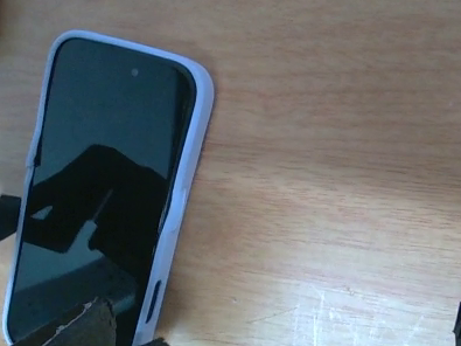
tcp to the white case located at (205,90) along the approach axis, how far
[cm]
9.8 cm forward.
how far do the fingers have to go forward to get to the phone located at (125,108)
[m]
That'd be 0.102 m.
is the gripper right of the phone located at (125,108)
Yes
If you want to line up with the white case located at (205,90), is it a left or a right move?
Hmm, left.
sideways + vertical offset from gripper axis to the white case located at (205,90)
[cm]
It's 3.0 cm left and 2.1 cm up.
